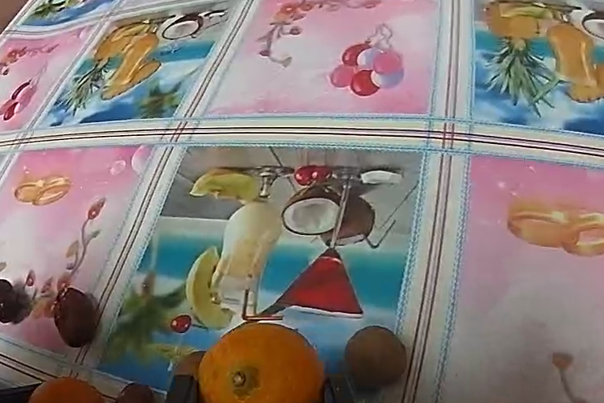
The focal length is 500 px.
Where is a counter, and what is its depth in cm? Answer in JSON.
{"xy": [548, 103], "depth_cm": 20.3}
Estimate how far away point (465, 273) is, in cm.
17.9
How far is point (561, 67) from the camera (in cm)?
21.1
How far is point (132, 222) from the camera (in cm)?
24.8
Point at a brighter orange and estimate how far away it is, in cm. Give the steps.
Pixel: (262, 389)
Opposite edges: (202, 400), (324, 374)
Apparent span = √((324 − 202)² + (400 − 374)²) = 125 px
Actual span ≈ 2.9 cm
Depth = focal length × actual span ÷ apparent span = 500 × 2.9 ÷ 125 = 11.6 cm
